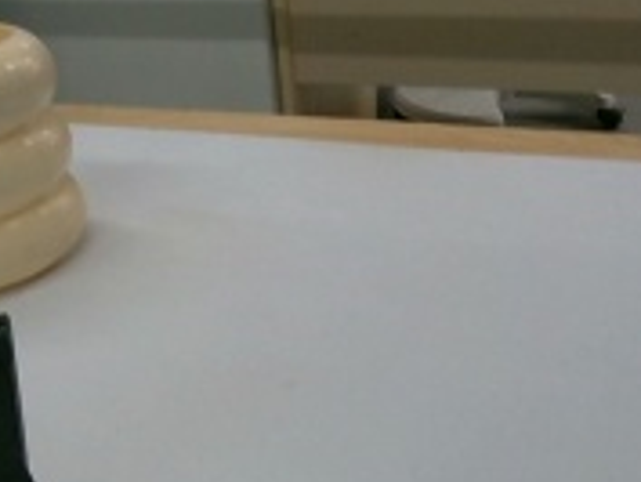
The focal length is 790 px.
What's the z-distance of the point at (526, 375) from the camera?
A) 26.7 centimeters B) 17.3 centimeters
A
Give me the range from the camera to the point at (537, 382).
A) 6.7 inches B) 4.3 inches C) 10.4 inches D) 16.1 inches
C
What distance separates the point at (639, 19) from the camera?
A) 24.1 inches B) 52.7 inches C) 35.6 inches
B
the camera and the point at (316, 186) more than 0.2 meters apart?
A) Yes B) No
A
